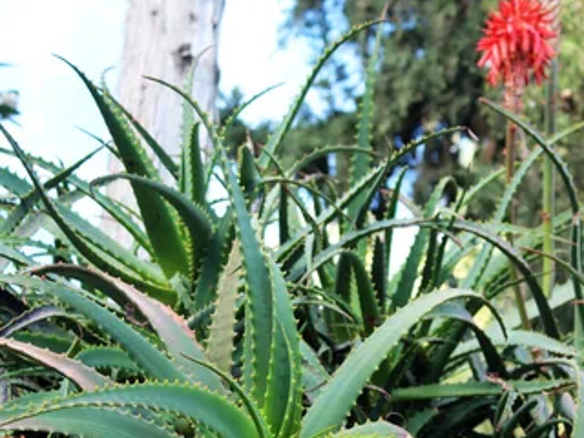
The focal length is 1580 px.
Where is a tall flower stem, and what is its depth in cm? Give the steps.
Location: (548, 183)
Endpoints: (546, 294), (553, 59)
Apparent span = sqrt((553 - 546)^2 + (294 - 59)^2) = 235 px
Physical span ≈ 35.9 cm
Distance from the camera = focal length * physical span / apparent span = 1580 * 35.9 / 235 = 241.4 cm
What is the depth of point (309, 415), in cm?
184.3
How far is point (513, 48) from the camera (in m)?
2.427
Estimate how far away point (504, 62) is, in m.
2.446
